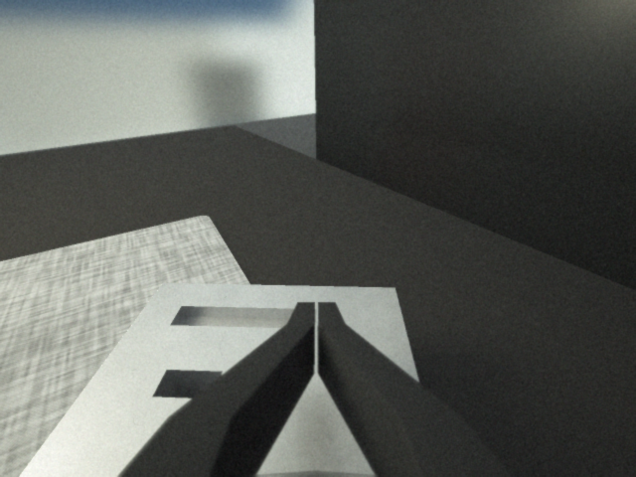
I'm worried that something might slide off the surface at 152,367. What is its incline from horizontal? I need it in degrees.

0 degrees

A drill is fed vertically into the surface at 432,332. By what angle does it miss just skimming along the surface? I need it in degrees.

90 degrees

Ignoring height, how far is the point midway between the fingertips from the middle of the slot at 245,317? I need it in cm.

4cm

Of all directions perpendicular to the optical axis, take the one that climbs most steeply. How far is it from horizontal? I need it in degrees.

59 degrees

